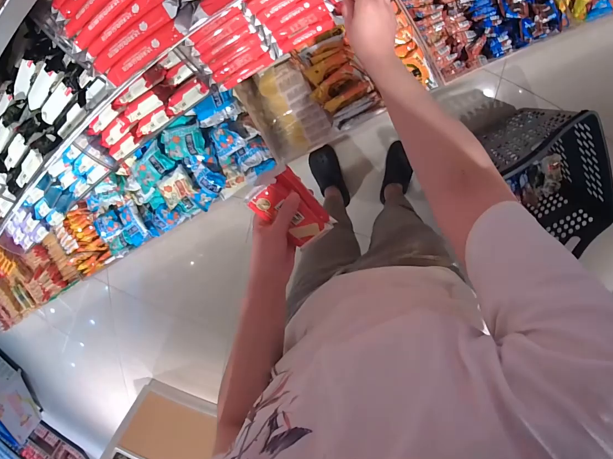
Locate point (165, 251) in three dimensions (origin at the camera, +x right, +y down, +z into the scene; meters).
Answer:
(-0.732, 0.118, 1.651)

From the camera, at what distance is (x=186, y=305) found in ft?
5.879

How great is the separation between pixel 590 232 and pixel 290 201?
0.972 m

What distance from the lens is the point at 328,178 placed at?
4.182 ft

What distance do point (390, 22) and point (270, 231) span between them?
331 millimetres

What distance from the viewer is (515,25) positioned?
0.580 m

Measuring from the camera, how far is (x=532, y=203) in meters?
1.039

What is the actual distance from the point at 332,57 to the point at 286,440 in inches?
26.34

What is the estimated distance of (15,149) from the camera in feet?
1.176

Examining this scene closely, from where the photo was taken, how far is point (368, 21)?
386mm

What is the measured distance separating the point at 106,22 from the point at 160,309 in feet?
6.245

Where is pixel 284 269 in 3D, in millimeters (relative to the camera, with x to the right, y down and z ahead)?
(-29, 53, 445)

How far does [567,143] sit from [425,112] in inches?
35.64

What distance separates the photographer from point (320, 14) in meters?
0.455

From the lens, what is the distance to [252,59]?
0.495 metres

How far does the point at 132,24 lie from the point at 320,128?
23.02 inches

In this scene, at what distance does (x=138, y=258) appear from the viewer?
1700 millimetres

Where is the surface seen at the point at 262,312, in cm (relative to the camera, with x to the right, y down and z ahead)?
(-5.5, 10.5, 41.6)
